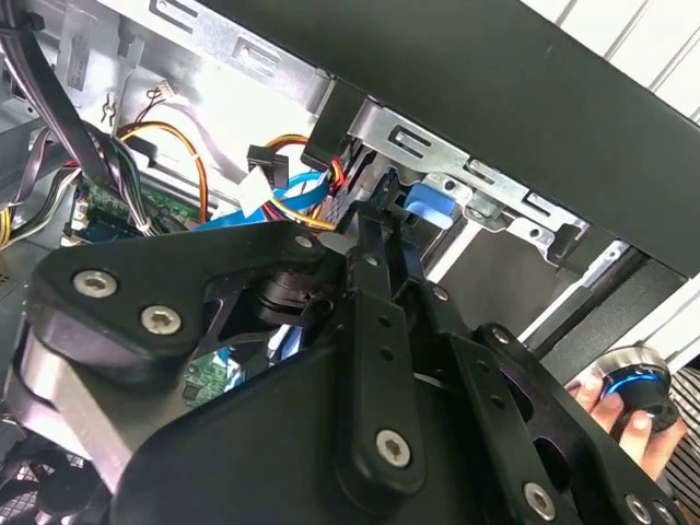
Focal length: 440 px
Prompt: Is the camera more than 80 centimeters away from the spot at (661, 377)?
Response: No.

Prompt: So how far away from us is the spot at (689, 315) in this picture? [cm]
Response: About 37 centimeters.

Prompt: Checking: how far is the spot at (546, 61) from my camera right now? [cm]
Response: About 11 centimeters.

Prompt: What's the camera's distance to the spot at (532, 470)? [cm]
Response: About 7 centimeters.

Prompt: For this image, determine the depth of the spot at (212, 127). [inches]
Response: About 11 inches.

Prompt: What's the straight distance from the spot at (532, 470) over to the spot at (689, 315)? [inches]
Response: About 16 inches.

